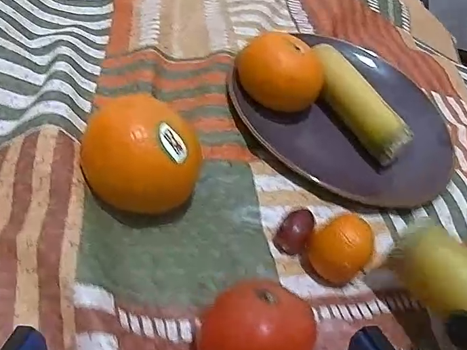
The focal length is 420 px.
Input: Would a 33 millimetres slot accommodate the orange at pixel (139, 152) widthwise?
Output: No
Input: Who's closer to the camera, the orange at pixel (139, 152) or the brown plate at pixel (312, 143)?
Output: It's the orange.
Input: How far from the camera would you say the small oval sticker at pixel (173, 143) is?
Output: It's about 202 millimetres away.
